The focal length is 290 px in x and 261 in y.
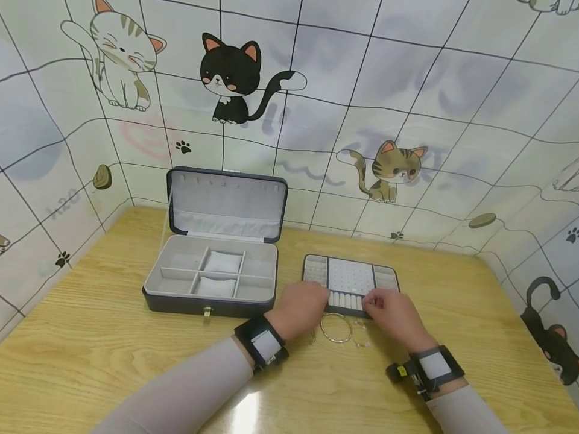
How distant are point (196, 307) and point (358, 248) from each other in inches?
16.71

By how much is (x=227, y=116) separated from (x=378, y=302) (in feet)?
1.698

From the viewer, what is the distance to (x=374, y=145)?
1.957ft

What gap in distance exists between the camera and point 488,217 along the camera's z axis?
69.9 centimetres

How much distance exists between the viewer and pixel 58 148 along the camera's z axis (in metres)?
0.500

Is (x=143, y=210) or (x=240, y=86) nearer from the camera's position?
(x=240, y=86)

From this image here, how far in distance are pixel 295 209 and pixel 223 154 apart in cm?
23.1

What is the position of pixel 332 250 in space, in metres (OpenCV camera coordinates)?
(0.110, 0.094, 0.726)

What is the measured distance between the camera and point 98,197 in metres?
0.631

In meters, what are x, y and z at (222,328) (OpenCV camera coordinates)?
(-0.126, 0.232, 0.536)

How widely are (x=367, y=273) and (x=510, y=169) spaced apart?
377mm

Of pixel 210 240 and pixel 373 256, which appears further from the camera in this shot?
pixel 373 256

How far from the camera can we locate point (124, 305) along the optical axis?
1.779 ft

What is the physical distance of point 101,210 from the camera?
0.647 metres

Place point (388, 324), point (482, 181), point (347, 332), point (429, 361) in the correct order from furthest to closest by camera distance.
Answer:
1. point (482, 181)
2. point (347, 332)
3. point (388, 324)
4. point (429, 361)

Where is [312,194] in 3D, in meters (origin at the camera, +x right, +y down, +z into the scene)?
(0.057, -0.061, 0.700)

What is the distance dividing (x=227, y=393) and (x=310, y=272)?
0.301 metres

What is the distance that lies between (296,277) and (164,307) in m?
0.271

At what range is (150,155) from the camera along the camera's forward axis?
646 millimetres

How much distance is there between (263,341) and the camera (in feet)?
1.389

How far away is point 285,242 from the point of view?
2.453ft

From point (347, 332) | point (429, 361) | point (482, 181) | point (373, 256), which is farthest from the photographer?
point (373, 256)
